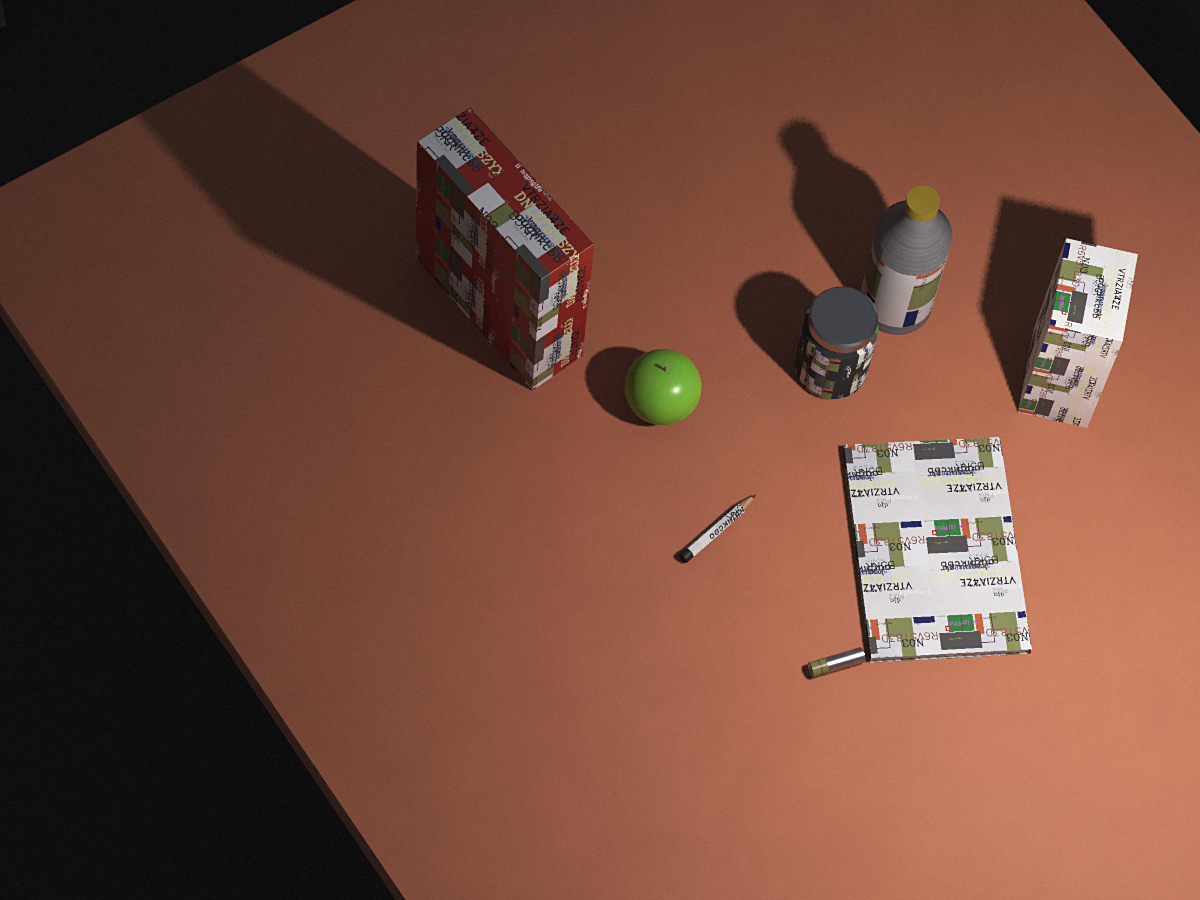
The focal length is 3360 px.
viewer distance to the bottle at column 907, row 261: 9.9 feet
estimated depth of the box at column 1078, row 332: 9.7 feet
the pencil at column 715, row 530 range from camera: 10.0 feet
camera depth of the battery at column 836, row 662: 9.8 feet
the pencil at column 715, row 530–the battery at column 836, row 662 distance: 0.5 feet
